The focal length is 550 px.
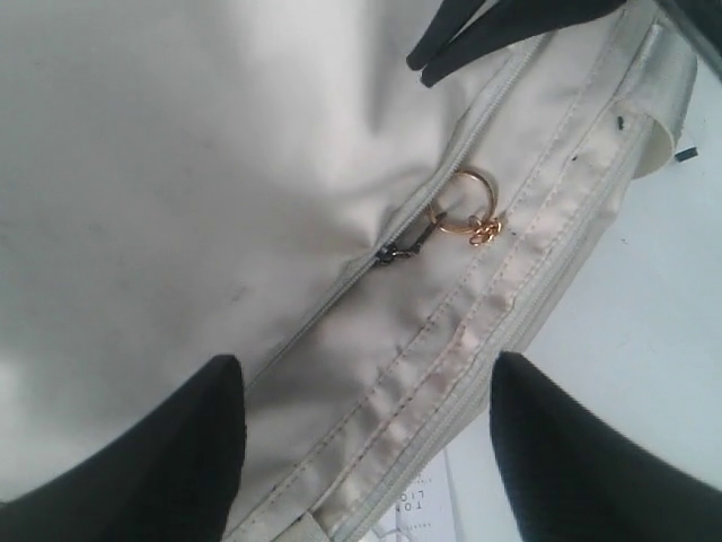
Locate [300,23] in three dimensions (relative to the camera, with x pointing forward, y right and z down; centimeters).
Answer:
(21.2, -2.2, -8.4)

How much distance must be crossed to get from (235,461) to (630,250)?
0.323 metres

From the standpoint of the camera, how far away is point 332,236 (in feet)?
0.675

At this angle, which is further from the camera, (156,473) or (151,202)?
(151,202)

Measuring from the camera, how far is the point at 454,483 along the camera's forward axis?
310 millimetres

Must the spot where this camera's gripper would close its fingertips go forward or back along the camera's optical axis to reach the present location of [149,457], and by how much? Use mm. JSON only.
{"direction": "back", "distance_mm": 42}

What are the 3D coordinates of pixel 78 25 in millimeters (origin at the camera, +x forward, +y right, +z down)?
(208, -104, -82)

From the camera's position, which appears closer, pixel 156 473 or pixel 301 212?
pixel 156 473

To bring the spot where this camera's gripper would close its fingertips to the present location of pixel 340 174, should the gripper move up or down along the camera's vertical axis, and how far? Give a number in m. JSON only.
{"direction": "up", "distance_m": 0.059}

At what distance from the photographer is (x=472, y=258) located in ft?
0.710

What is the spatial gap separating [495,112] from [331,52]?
74 millimetres

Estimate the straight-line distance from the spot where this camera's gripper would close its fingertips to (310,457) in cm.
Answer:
7.8

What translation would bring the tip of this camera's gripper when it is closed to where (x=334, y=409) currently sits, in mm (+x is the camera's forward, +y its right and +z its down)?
(74, -10, 25)

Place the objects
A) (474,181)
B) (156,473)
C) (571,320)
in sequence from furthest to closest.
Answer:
(571,320)
(474,181)
(156,473)

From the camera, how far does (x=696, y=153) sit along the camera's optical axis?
37.8 centimetres

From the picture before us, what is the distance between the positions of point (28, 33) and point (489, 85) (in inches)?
6.75

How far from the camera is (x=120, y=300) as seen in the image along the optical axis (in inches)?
7.28

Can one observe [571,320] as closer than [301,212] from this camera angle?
No

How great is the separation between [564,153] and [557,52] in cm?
4.1

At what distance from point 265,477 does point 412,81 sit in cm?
15.0

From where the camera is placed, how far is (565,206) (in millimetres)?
213

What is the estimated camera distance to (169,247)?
19.2 centimetres

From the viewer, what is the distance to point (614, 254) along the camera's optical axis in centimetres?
35.8

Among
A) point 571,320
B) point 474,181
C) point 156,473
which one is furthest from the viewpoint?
point 571,320

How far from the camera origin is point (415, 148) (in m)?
0.210

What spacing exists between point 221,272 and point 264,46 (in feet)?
0.283

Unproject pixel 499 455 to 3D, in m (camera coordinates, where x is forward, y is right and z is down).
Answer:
(0.113, 0.028, 0.042)
